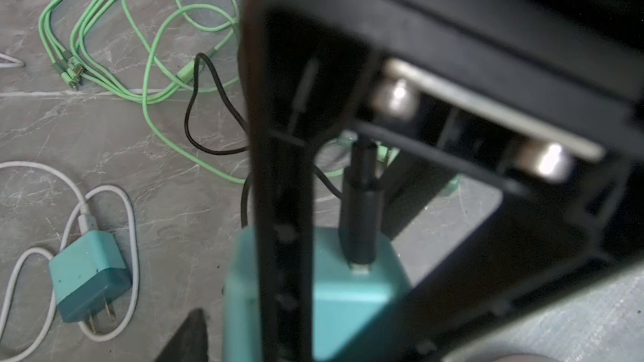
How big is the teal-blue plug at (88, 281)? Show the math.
True span ≈ 4.8 cm
Edge pixels: (72, 243), (101, 309)
Span in the image = √((101 − 72)² + (309 − 243)²) = 72 px
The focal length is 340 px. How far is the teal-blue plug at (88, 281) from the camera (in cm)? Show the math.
Distance from the camera = focal length × true span ÷ span in the image = 340 × 4.8 ÷ 72 = 22.7 cm
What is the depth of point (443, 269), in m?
0.062
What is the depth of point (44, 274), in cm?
26.8
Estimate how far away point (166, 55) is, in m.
0.322
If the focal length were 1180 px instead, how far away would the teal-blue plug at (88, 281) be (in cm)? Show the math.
Distance from the camera = focal length × true span ÷ span in the image = 1180 × 4.8 ÷ 72 = 78.7 cm
